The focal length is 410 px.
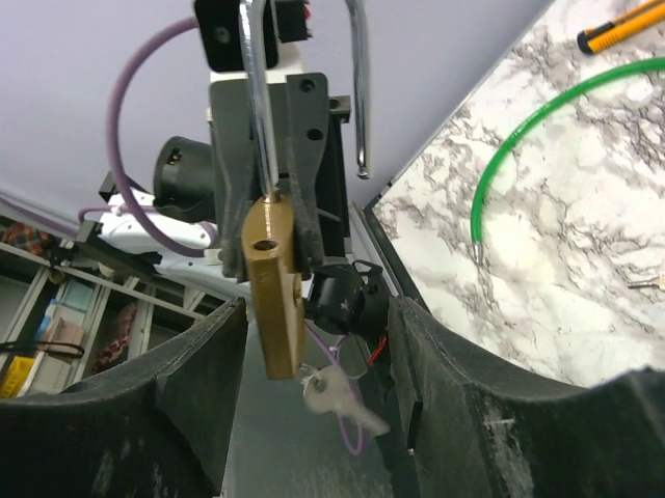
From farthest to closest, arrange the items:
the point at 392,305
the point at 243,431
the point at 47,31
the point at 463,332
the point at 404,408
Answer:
the point at 243,431 > the point at 47,31 > the point at 463,332 > the point at 392,305 > the point at 404,408

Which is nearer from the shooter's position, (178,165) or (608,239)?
(178,165)

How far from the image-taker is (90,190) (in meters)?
0.679

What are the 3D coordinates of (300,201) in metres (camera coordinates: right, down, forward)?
(-0.013, -0.018, 0.149)

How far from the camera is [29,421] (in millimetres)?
42

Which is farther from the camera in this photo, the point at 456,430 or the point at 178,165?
the point at 178,165

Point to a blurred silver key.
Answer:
[341, 399]

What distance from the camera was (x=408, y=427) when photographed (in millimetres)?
114

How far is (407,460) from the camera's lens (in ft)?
1.582

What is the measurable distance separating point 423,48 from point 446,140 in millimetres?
156

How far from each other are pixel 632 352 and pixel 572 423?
395 mm

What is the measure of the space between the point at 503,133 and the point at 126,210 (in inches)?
19.85

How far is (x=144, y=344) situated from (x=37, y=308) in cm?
58.7

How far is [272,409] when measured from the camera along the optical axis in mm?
747

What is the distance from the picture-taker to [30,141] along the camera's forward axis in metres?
0.613

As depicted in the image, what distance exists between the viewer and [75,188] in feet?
2.197

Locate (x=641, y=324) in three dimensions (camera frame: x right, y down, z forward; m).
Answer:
(0.272, 0.064, 0.357)

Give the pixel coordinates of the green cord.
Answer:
(520, 135)

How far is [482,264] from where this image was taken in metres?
0.518

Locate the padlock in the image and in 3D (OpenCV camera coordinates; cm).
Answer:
(275, 285), at (-1.7, 1.0, 11.6)
